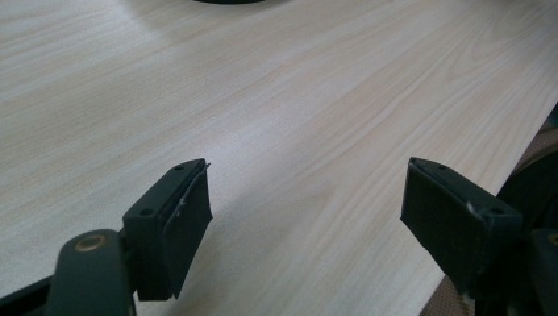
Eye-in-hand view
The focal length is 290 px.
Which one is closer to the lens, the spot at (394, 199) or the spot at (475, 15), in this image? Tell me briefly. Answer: The spot at (394, 199).
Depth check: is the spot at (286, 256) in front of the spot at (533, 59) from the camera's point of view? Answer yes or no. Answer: yes
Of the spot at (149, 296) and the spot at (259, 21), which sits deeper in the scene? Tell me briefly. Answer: The spot at (259, 21), I'd say.
